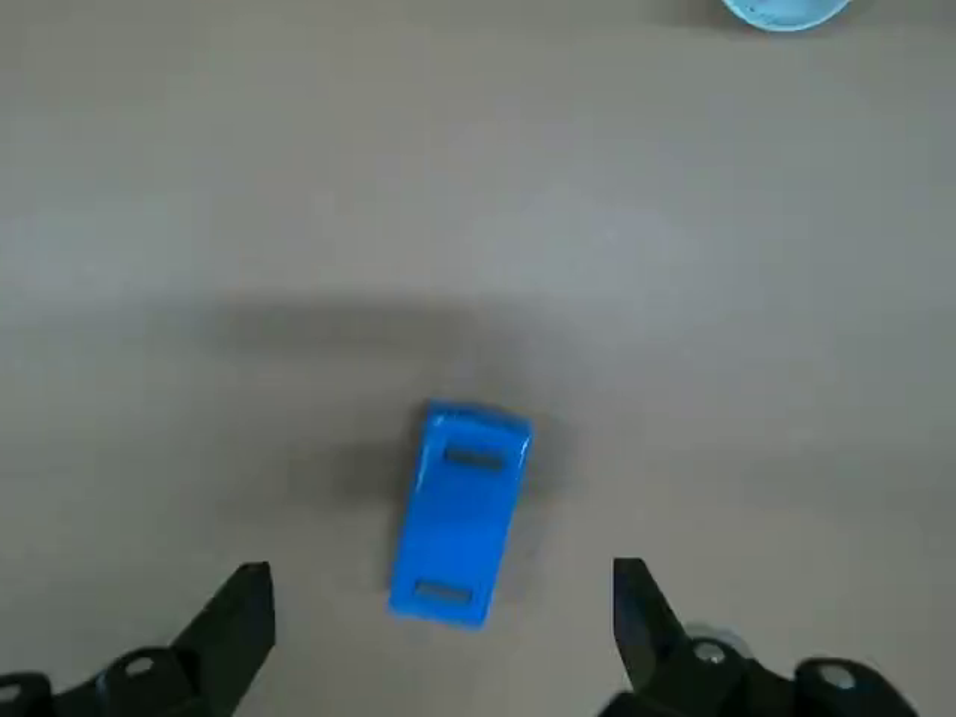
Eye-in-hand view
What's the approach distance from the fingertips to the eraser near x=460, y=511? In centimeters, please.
Still 13.0 centimeters.

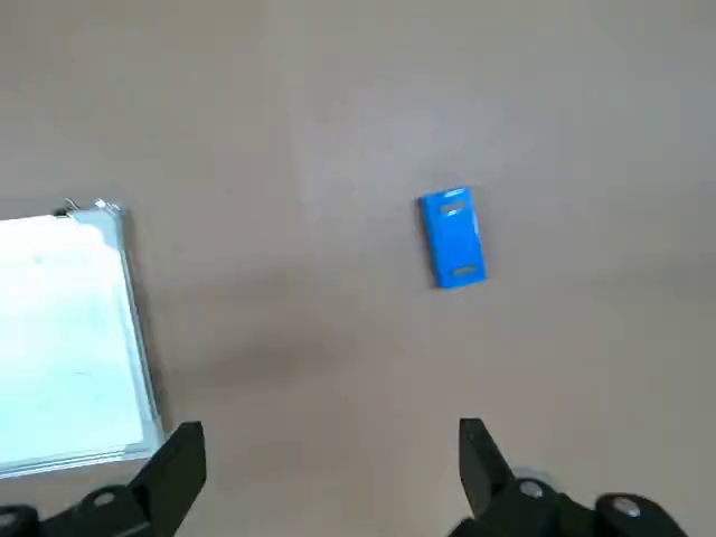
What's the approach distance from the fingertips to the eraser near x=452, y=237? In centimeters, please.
Still 33.5 centimeters.

